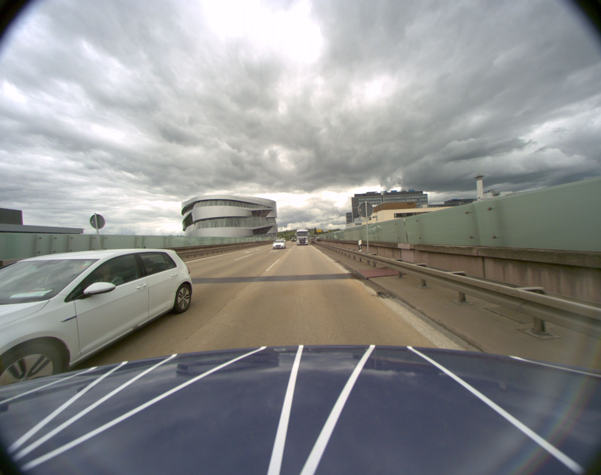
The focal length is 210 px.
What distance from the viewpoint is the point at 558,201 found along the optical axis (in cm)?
326

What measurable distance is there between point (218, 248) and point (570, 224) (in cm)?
2539

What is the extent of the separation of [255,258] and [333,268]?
32.5 feet

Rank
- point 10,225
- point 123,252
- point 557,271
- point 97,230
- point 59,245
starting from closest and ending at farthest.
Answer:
point 557,271 → point 59,245 → point 97,230 → point 123,252 → point 10,225

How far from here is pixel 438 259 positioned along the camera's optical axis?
627cm

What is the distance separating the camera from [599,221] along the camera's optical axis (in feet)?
9.14

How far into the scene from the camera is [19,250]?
8.23 m

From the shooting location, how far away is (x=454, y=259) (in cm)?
559

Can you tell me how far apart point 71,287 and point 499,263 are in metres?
7.69

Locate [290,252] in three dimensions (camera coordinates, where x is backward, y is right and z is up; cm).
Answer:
(-2369, -127, -146)

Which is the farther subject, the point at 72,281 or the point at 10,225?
the point at 10,225

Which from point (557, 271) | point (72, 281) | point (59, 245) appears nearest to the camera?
point (557, 271)

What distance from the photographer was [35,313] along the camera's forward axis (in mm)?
2340

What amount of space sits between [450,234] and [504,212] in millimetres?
1594

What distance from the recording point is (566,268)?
311cm

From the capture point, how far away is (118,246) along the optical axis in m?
12.7

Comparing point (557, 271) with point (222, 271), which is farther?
point (222, 271)

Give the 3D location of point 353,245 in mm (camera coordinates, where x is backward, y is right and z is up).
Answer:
(-16778, 4104, -470)

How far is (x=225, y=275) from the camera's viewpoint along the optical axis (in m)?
9.98

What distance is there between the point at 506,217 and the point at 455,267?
186 centimetres

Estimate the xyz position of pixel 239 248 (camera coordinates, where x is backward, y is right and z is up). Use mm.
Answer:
(-35856, -10578, -1505)

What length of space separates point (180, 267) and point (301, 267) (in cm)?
727
